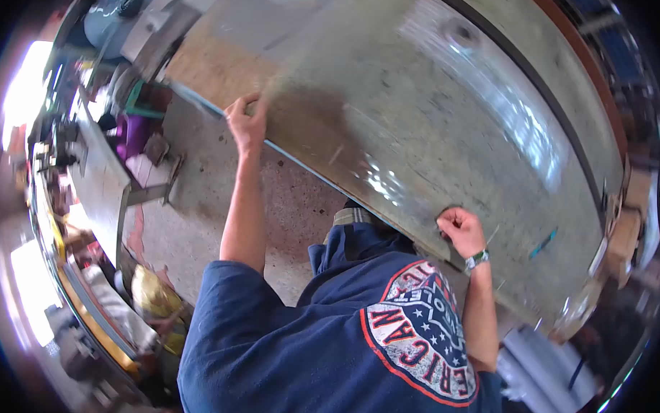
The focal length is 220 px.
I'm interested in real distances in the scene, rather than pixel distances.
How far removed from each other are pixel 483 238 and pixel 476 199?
0.391 ft

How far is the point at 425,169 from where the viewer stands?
0.429m

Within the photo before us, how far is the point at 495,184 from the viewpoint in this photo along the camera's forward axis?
1.392 ft

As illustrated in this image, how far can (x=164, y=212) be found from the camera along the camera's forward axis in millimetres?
1421

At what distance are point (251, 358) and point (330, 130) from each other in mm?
399

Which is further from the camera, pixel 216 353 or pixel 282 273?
pixel 282 273

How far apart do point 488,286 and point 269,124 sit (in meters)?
0.545

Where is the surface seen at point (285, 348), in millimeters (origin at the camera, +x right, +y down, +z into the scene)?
(-44, 137, 180)

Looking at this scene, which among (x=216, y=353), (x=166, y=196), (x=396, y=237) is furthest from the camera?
(x=166, y=196)

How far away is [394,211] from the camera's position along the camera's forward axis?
454 millimetres

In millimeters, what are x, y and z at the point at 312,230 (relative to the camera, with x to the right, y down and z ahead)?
(-107, 145, 1336)

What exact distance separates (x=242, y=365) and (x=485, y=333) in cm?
40.4

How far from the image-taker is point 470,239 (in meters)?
0.360

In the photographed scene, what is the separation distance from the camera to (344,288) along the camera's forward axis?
0.337 meters

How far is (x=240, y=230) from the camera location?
1.211 ft

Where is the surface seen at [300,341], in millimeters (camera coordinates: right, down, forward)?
(-30, 136, 193)

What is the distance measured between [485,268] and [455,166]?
22.6 cm

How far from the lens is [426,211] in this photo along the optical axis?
1.465 ft

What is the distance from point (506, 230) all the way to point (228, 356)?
0.634 meters

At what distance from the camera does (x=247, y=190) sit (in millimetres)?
389

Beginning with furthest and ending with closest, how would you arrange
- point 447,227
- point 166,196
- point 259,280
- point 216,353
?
point 166,196, point 447,227, point 259,280, point 216,353

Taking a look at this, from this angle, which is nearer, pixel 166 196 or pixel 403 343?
pixel 403 343
